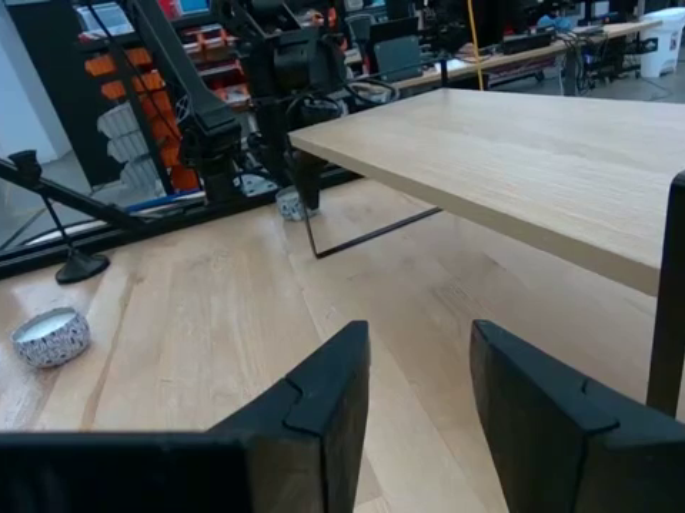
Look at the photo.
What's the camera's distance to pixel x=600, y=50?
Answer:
About 332.0 cm.
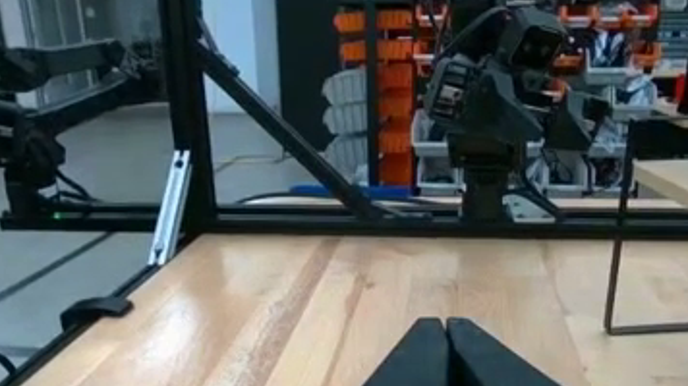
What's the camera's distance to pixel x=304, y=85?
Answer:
About 486.9 cm.
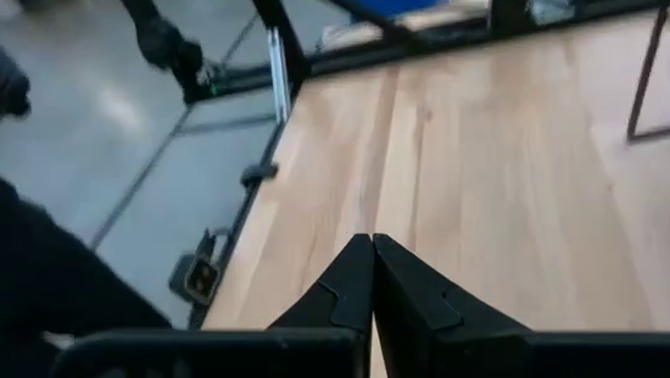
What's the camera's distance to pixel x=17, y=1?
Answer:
About 479.4 cm.
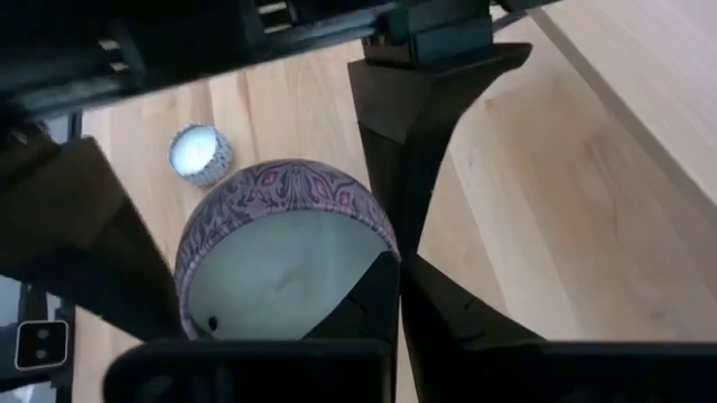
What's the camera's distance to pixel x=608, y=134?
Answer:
About 31.1 cm.
